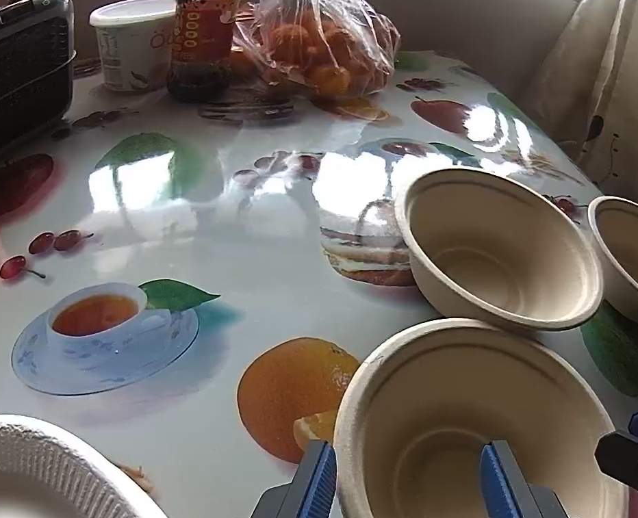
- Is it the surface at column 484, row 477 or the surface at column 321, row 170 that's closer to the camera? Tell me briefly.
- the surface at column 484, row 477
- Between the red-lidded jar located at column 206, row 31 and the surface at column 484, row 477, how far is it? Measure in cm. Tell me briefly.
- Somewhere around 39.2 centimeters.
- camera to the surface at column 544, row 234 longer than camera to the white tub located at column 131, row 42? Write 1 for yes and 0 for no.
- 0
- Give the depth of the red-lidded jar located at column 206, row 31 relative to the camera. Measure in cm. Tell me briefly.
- 33.7 centimeters or so.
